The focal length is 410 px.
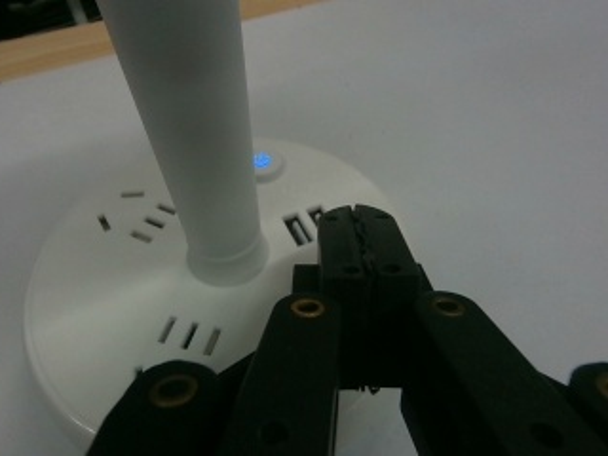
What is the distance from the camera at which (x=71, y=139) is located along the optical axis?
203mm

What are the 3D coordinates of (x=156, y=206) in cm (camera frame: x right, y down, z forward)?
(-4.9, -0.7, 13.8)

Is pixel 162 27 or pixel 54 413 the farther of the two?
pixel 54 413

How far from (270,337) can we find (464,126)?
0.623ft

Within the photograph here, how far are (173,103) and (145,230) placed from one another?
69 millimetres

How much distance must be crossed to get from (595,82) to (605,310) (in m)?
0.17

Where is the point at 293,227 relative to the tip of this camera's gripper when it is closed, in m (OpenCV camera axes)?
(-0.016, -0.008, 0.019)

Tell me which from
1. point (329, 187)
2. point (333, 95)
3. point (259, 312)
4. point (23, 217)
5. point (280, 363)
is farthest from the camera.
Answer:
point (333, 95)

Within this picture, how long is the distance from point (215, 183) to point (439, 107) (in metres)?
0.17

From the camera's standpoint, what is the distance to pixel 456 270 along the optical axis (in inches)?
6.22

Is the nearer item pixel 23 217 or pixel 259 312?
pixel 259 312

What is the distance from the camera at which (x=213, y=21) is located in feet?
0.22

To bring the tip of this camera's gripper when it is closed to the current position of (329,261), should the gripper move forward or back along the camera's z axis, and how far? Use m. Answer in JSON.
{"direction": "back", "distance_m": 0.029}

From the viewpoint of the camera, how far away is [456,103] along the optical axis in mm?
230

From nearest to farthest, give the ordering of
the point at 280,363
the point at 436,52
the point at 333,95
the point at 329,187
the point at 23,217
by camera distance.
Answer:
1. the point at 280,363
2. the point at 329,187
3. the point at 23,217
4. the point at 333,95
5. the point at 436,52

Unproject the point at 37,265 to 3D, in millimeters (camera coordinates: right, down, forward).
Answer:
(-79, 11, 123)

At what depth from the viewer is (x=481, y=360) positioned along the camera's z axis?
59 millimetres

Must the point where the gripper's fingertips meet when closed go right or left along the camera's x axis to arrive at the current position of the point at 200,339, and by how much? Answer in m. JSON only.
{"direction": "left", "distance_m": 0.039}

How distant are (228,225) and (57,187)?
0.12 metres

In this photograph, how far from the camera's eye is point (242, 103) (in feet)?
0.27

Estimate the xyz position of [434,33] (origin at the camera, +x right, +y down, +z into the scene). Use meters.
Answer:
(0.091, -0.135, 0.283)

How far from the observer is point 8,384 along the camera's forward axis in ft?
0.42

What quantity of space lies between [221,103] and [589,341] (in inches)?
5.71

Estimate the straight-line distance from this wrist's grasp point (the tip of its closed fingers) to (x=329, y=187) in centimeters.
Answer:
3.9

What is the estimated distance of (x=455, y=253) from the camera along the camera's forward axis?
163 millimetres

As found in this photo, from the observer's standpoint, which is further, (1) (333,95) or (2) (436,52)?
(2) (436,52)

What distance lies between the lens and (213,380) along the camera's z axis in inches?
2.31
